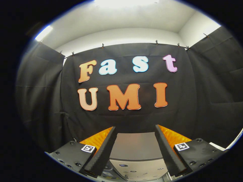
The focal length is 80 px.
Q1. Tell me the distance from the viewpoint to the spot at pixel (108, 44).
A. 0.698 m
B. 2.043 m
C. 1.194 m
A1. C

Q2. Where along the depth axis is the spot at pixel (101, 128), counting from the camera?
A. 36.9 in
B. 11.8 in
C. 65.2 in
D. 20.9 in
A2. A

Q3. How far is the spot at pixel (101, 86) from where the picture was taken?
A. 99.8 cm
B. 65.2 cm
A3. A

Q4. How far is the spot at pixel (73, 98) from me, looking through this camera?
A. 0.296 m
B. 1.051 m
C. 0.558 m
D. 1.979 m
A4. B

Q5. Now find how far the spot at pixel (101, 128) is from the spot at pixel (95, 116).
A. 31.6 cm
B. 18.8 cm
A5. B

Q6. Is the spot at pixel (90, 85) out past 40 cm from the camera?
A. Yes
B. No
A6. A

